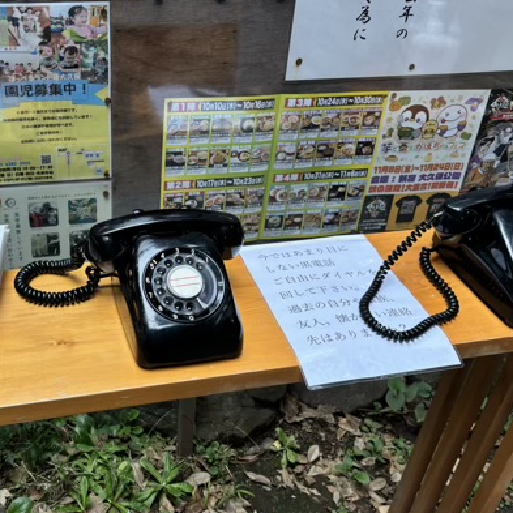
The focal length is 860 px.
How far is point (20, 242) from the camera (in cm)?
142.5
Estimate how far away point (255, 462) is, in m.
1.87
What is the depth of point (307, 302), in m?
1.14
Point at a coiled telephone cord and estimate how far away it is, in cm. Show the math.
Pixel: (431, 279)
Endpoints: (394, 340), (431, 221)
Apparent size = sqrt((431 - 394)**2 + (340 - 221)**2) = 125 px
True size ~ 16.2 cm
Depth = focal length * true size / apparent size = 860 * 16.2 / 125 = 111.5 cm
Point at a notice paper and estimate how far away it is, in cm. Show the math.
Pixel: (333, 312)
Endpoints: (247, 247), (453, 367)
Apparent size = sqrt((453 - 247)**2 + (367 - 247)**2) = 238 px
True size ~ 31.0 cm
Depth = focal length * true size / apparent size = 860 * 31.0 / 238 = 112.0 cm
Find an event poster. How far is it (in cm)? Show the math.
Pixel: (274, 161)
Endpoints: (165, 161), (371, 161)
Apparent size = 371 - 165 = 206 px
True size ~ 34.5 cm
Depth = focal length * true size / apparent size = 860 * 34.5 / 206 = 144.0 cm
